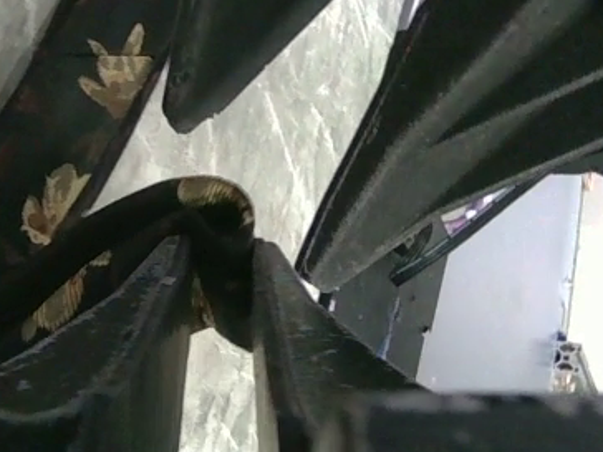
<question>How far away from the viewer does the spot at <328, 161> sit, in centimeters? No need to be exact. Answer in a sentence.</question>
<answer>The range from the camera to the spot at <328, 161> is 34 cm.</answer>
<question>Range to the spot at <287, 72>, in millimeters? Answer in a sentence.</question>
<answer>The estimated depth of the spot at <287, 72> from the camera is 303 mm.</answer>
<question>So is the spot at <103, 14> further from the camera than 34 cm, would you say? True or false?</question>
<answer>False</answer>
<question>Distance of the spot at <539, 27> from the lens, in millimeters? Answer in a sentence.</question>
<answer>The camera is separated from the spot at <539, 27> by 124 mm.</answer>
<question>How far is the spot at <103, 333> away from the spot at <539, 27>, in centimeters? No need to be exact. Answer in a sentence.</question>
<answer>The straight-line distance between the spot at <103, 333> and the spot at <539, 27> is 9 cm.</answer>
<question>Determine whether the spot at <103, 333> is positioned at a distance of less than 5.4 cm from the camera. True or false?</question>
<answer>False</answer>
